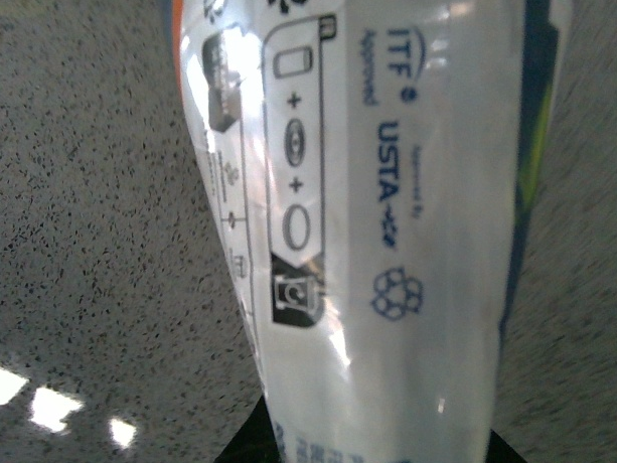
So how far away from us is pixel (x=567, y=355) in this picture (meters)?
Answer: 0.162 m
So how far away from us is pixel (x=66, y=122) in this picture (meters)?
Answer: 0.203 m
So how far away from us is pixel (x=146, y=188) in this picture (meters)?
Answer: 0.194 m
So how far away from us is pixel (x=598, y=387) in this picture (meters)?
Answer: 0.159 m
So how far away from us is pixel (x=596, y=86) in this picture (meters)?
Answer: 0.176 m
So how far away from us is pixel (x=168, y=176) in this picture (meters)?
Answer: 0.193 m
